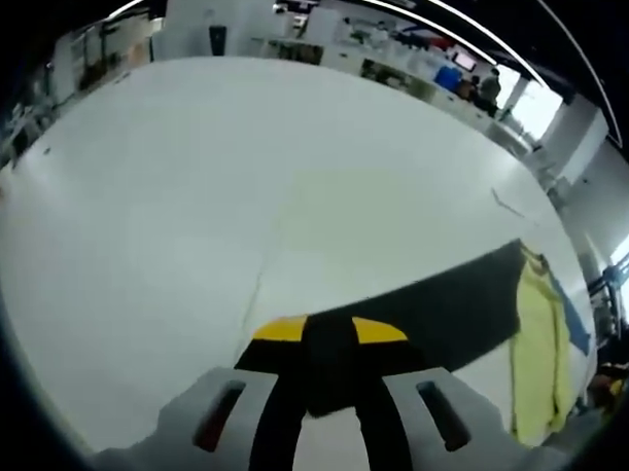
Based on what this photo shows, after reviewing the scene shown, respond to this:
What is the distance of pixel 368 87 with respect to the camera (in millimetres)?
627

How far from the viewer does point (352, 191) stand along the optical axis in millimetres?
277

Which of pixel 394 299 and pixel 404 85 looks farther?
pixel 404 85

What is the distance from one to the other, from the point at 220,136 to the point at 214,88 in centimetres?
27.4

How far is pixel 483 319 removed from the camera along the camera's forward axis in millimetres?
193

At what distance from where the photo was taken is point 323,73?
642mm

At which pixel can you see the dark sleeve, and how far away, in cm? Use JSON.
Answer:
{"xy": [444, 311], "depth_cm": 19.6}

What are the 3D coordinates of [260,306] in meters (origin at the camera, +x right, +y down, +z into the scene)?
(-0.045, 0.060, 0.173)

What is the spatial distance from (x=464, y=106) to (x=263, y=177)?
95.16 inches

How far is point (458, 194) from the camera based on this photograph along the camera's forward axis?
340 millimetres

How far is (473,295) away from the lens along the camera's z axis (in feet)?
0.70

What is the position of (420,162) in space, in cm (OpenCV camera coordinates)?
(20.4, -14.0, 37.1)

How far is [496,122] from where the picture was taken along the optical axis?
1625 mm

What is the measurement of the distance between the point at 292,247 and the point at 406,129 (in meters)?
0.44

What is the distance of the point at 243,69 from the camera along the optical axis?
0.56m

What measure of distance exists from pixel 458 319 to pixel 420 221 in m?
0.14

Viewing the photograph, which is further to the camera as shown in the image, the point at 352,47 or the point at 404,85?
the point at 404,85

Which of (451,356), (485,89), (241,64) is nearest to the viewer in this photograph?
(451,356)
